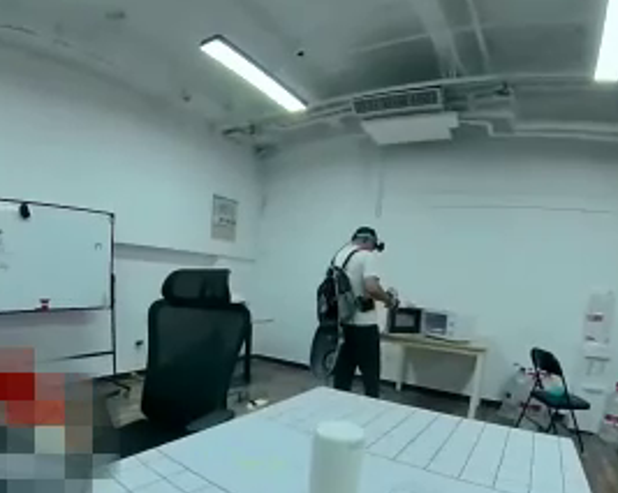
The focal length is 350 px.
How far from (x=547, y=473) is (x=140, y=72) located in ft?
14.017

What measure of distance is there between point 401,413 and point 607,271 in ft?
10.699

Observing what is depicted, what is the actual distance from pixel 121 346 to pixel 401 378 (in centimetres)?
311.1

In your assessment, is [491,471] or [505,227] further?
[505,227]

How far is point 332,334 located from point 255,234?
2.989 m

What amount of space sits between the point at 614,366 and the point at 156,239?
191.85 inches

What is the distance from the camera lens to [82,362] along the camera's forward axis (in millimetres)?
2867

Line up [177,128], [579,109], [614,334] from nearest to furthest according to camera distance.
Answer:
[614,334], [579,109], [177,128]

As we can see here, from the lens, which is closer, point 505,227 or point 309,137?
point 505,227

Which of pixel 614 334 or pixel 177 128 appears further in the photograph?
pixel 177 128

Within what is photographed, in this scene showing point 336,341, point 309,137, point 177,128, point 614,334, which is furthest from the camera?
point 309,137

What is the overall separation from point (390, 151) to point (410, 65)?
41.16 inches

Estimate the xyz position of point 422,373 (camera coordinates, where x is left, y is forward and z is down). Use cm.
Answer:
(-128.9, 362.7, 138.3)

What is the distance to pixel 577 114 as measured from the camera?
122.41 inches

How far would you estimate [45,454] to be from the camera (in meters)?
0.136

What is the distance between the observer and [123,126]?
11.370 feet

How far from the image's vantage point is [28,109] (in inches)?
104.98

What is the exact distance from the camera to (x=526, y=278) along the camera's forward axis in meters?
3.236

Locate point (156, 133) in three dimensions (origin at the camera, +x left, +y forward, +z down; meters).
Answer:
(1.653, 3.801, -1.301)

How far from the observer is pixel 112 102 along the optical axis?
11.014ft

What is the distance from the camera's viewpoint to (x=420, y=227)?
155.99 inches

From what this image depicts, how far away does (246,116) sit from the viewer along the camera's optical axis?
443.1 centimetres

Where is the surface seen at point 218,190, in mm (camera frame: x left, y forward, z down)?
(1146, 4557, -733)
